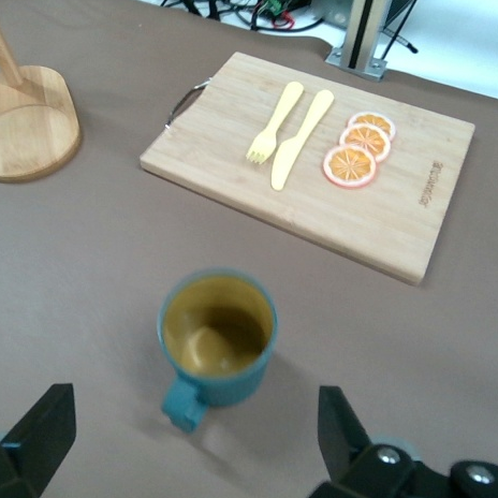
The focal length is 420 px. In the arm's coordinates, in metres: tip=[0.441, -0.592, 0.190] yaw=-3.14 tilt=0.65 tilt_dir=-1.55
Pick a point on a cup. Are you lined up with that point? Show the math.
Cup: pixel (217, 322)
Where the gripper would land, going straight down: (215, 462)
Error right in the image ≈ 0.002 m
Error up in the image ≈ 0.111 m
Image right, in the arm's axes = (cos(yaw), sin(yaw)) = (cos(-3.14), sin(-3.14)) = (-1.000, -0.002)
Image up, in the arm's axes = (-sin(yaw), cos(yaw)) = (0.002, -1.000)
Move = error right × image right + error up × image up = 0.002 × (-1.000, -0.002) + 0.111 × (0.002, -1.000) = (-0.002, -0.111) m
Goal = tip + move = (0.441, -0.592) + (-0.002, -0.111) = (0.439, -0.703) m
Distance to move = √((-0.002)² + (-0.111)²) = 0.111 m
Lined up (within 0.02 m)? 0.111 ≥ 0.02, so no
